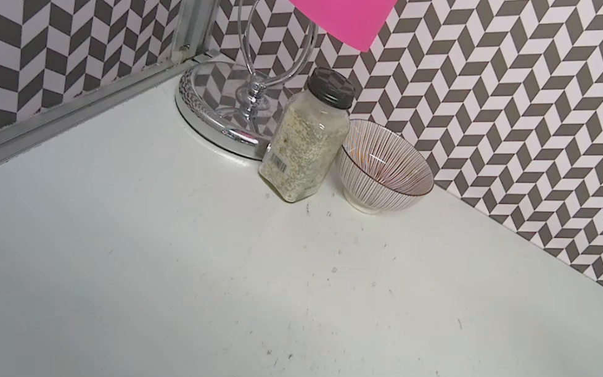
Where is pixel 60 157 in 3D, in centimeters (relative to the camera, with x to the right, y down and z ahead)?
(-17.4, -2.2, 34.4)

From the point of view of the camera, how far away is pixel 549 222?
0.562m

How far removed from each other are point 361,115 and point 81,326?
40.7 centimetres

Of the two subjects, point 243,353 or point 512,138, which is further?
point 512,138

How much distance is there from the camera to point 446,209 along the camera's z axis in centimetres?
51.7

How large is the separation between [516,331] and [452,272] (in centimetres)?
8.4

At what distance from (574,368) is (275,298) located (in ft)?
1.075

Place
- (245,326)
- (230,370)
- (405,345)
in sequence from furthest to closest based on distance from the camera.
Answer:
1. (405,345)
2. (245,326)
3. (230,370)

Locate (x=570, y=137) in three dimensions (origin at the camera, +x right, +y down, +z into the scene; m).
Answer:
(0.361, -0.064, 0.498)

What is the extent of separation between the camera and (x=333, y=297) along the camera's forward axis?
1.131 ft

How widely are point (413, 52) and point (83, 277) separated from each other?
41.6cm

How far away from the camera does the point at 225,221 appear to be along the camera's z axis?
14.16 inches

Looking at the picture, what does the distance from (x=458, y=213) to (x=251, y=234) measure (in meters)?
0.298

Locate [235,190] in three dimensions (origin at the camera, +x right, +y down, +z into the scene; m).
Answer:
(-0.054, 0.002, 0.390)

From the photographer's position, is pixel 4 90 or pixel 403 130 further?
pixel 403 130

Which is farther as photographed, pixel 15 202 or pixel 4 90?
pixel 4 90

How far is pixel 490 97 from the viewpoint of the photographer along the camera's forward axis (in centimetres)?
50.5

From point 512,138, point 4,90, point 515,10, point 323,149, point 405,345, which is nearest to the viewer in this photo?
point 405,345

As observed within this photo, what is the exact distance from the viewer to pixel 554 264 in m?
0.528

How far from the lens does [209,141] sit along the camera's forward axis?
0.425 meters

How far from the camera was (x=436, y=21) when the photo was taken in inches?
18.96

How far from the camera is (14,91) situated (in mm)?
404

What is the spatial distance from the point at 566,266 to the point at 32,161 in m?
0.617
